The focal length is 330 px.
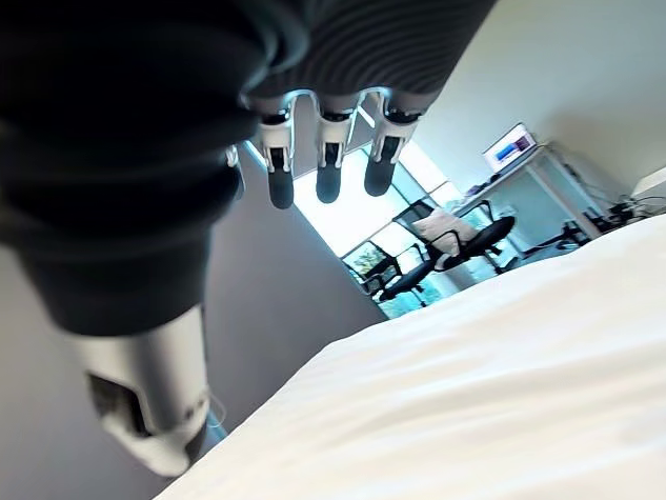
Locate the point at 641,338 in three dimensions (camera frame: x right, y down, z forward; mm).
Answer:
(179, 52, 192)

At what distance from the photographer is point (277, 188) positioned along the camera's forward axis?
19.0 centimetres

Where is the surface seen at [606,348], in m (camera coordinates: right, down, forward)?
(0.166, 0.060, 0.200)

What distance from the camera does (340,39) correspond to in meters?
0.070

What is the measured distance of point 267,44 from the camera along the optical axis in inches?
2.10

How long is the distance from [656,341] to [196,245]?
0.796 ft

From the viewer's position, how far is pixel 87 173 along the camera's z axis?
1.78 inches

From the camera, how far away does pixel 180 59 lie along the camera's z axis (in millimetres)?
43

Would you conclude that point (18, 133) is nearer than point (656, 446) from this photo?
Yes

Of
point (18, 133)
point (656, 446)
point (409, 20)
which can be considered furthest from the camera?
point (656, 446)

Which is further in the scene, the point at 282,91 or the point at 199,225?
the point at 282,91

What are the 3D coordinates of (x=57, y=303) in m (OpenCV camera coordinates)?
(-0.051, 0.010, 0.060)

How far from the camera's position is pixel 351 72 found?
2.99 inches

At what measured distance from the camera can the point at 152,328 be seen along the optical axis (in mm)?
78

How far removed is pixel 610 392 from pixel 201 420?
7.99 inches

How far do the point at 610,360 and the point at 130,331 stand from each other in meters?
0.241

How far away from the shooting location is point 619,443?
0.143m

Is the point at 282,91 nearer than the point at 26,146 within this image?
No

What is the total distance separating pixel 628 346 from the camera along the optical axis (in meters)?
0.191

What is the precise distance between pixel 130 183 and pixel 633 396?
229mm

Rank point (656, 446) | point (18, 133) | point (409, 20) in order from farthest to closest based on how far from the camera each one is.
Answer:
point (656, 446) > point (409, 20) > point (18, 133)
